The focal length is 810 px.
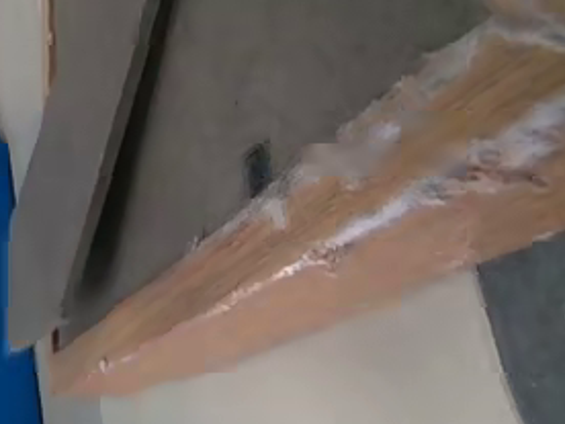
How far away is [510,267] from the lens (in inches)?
3.50

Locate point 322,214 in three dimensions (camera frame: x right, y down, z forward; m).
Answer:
(0.004, 0.000, 0.081)

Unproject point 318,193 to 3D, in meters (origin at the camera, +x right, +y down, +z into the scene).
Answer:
(0.003, -0.002, 0.080)

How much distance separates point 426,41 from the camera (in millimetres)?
64

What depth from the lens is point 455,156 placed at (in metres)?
0.069

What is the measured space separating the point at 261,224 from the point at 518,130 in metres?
0.034

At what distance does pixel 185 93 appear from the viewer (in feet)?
0.371

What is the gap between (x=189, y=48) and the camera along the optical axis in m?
0.112

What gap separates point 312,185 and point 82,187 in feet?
0.263

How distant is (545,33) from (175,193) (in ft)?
0.228

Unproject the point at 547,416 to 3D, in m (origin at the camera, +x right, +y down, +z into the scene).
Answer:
(0.025, 0.020, 0.086)

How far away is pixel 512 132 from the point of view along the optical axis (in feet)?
0.211

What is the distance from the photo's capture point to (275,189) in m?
0.086

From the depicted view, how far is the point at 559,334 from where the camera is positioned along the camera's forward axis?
0.083m

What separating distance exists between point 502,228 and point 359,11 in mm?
27

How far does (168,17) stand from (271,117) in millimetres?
41

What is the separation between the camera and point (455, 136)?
67 mm
